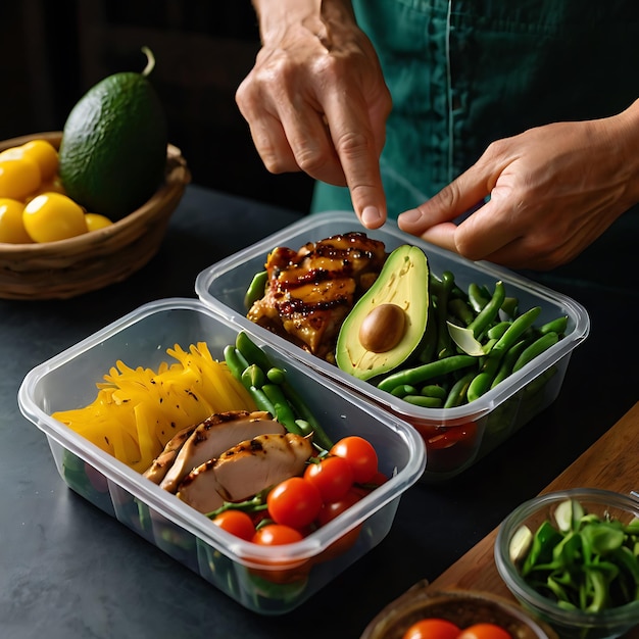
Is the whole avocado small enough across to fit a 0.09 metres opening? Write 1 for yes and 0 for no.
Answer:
1
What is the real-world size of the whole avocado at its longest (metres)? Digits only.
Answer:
0.116
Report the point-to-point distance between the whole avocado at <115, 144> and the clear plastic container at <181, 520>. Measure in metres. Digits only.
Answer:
0.339
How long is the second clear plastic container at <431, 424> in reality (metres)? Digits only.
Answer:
0.205
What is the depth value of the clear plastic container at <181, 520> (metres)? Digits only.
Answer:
0.721
